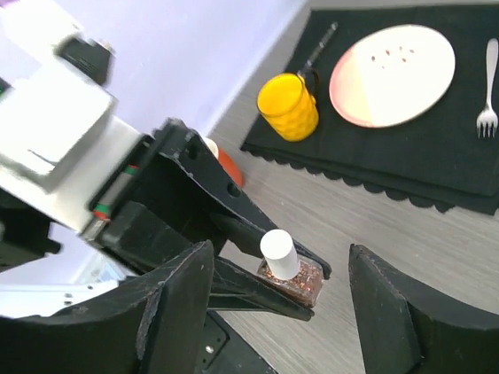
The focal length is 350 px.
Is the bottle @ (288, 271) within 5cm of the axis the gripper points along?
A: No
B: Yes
B: Yes
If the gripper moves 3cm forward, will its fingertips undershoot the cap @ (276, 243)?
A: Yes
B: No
B: No
